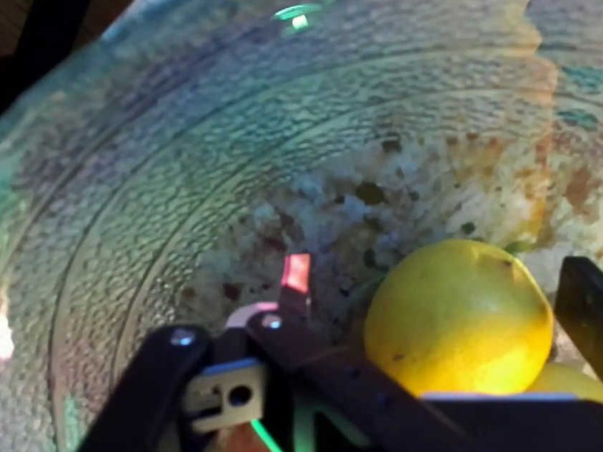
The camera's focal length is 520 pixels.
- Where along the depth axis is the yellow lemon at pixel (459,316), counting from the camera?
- 0.150 meters
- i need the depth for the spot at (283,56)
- 0.115 meters
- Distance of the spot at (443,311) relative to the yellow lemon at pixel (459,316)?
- 0.005 meters
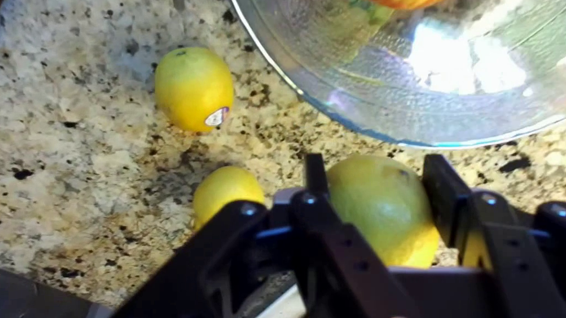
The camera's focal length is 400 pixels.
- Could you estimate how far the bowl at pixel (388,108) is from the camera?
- 0.265 meters
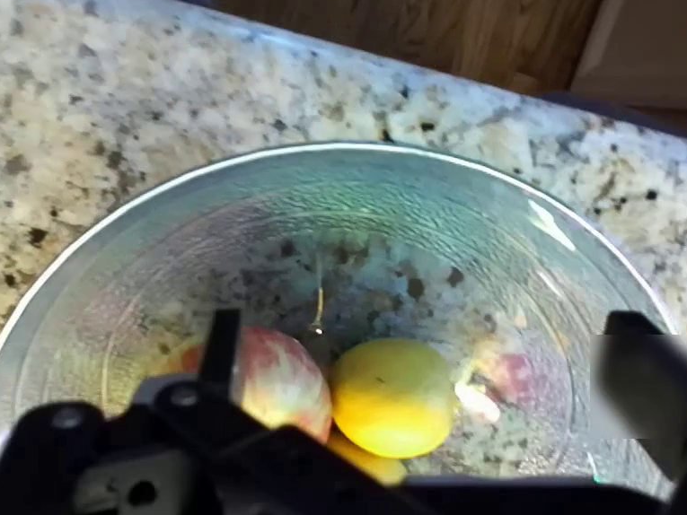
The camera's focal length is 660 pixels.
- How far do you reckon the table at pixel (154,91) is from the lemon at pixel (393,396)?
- 0.183 meters
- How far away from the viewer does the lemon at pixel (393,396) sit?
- 0.298 meters
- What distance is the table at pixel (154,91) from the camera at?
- 0.316 meters
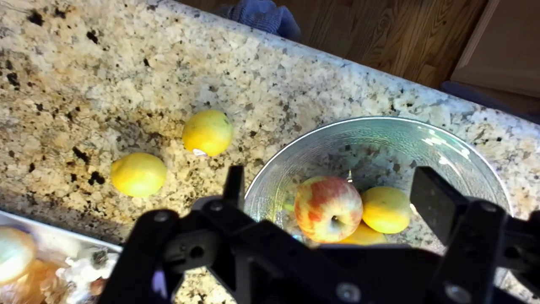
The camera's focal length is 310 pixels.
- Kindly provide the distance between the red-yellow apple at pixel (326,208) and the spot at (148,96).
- 0.280 meters
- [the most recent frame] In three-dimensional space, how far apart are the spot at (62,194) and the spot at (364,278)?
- 0.537 meters
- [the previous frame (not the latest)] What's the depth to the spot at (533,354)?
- 0.325 meters
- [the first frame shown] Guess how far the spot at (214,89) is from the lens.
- 0.118 meters
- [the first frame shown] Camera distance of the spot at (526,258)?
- 0.198 meters
